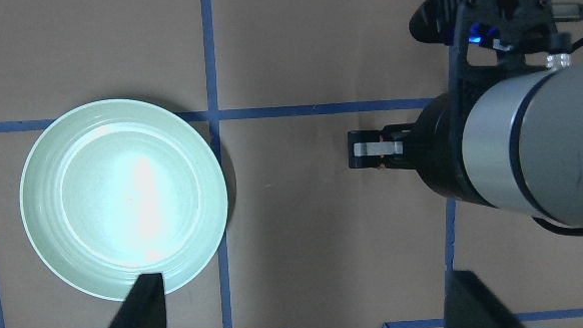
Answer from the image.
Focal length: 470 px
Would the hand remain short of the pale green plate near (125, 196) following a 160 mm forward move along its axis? yes
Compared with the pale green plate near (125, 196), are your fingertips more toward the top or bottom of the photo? bottom
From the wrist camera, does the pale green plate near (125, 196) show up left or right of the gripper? left
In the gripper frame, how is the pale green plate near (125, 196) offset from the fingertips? left by 161 mm, then down by 48 mm, then forward by 298 mm
